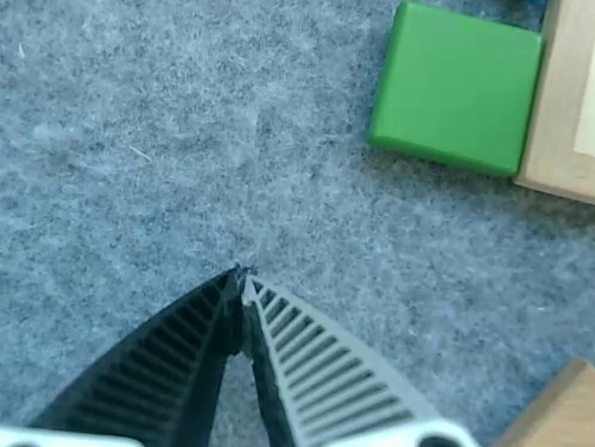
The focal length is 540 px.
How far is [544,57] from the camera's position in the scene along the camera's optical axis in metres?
0.130

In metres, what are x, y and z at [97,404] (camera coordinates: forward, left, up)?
(0.084, 0.031, -0.028)

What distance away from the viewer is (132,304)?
0.131 metres

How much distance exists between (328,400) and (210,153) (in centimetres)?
7.1

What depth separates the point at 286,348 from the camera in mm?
98

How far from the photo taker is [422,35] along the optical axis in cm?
12.7

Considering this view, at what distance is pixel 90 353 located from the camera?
13.0 cm

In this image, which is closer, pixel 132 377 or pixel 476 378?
pixel 132 377

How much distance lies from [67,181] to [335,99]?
70 mm

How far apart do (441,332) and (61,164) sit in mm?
103

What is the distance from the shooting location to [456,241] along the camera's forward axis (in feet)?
0.442

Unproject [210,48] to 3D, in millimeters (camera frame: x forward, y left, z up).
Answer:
(134, 22, 45)

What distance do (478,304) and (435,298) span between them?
1.0 centimetres

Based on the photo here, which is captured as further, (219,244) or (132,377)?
(219,244)

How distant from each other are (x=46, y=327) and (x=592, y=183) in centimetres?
13.4

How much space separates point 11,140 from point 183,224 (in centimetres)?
4.8

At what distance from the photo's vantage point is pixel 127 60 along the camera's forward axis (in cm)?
13.3

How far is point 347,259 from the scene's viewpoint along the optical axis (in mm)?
134

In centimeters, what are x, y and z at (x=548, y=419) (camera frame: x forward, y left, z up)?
(12.6, -5.6, -4.4)

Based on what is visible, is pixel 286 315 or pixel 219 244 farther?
pixel 219 244

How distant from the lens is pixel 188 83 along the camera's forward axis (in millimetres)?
134
